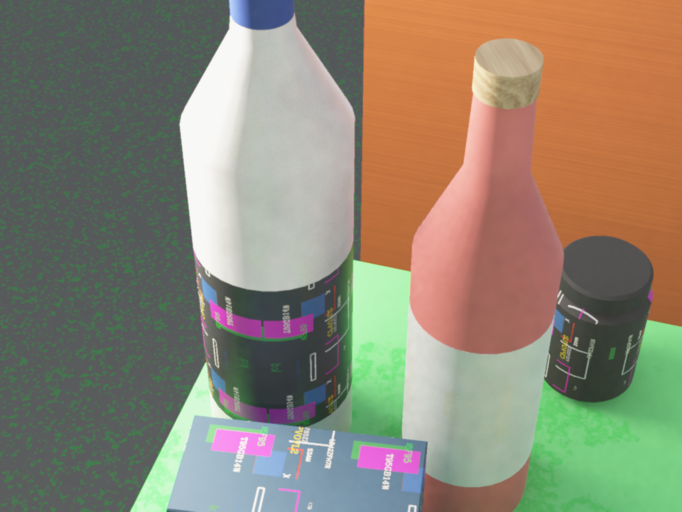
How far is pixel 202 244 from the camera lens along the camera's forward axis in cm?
64.2

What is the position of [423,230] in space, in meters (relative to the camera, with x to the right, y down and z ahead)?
(0.041, -0.013, 0.612)

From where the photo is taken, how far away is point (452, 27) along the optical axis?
108.7 centimetres

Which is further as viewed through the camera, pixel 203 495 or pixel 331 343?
pixel 331 343

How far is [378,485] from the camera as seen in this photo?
0.64 m

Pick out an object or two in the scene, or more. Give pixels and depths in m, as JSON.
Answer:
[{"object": "bottle", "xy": [273, 224], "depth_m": 0.609}]

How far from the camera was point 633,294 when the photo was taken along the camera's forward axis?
723 millimetres

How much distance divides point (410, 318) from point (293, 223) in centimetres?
8.3

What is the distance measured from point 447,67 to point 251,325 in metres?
0.52

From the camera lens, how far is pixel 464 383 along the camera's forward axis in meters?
0.63

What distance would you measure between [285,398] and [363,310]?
161 mm

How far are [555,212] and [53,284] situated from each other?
1112 millimetres

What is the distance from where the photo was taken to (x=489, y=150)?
558 millimetres

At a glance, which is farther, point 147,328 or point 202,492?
point 147,328

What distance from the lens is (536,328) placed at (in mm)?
615

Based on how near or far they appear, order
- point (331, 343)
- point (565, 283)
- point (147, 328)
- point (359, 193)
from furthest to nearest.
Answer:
1. point (359, 193)
2. point (147, 328)
3. point (565, 283)
4. point (331, 343)

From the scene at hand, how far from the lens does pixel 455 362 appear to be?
24.56 inches

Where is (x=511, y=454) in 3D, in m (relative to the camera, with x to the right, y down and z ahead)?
(0.094, 0.109, 0.679)
